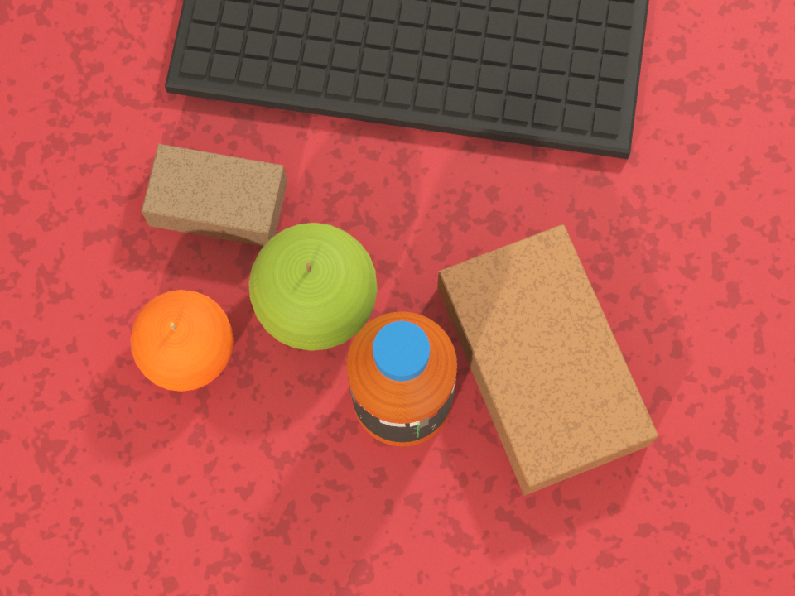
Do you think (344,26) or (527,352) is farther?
(344,26)

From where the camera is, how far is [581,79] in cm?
90.9

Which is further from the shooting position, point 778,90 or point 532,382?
point 778,90

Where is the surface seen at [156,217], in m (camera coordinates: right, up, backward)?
(-0.149, 0.050, -0.880)

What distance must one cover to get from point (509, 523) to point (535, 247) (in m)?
0.17

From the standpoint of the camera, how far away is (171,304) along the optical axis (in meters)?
0.83

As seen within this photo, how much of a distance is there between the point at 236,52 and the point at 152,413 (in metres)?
0.24

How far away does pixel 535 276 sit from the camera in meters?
0.85

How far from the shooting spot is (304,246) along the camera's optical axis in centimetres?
82.6

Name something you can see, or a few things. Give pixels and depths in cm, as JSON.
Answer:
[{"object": "bottle", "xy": [402, 377], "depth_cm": 74.8}]

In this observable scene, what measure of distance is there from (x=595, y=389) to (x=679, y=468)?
0.08 meters

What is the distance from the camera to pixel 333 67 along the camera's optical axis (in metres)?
0.92

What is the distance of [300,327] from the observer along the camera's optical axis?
0.82 meters

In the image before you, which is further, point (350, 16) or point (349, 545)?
point (350, 16)

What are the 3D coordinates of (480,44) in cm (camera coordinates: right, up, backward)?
(5.4, 16.4, -91.9)

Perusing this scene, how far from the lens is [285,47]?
916mm

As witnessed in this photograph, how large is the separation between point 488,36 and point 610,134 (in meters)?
0.10

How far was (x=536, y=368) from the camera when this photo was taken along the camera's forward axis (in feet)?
2.74
